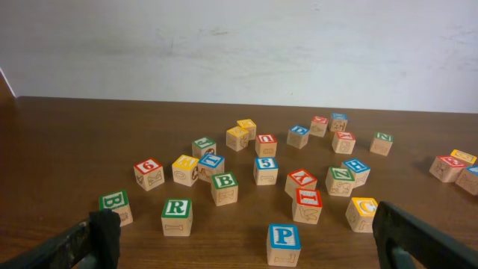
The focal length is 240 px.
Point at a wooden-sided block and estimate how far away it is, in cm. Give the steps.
Pixel: (362, 205)
Endpoints: (356, 232), (363, 198)
Apparent span = sqrt((363 - 356)**2 + (232 - 198)**2) = 35 px
True span ~ 4.2 cm
Distance = focal length * true span / apparent span = 240 * 4.2 / 35 = 28.8 cm
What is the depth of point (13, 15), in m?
0.518
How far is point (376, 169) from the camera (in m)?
0.412
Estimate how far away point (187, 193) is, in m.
0.342
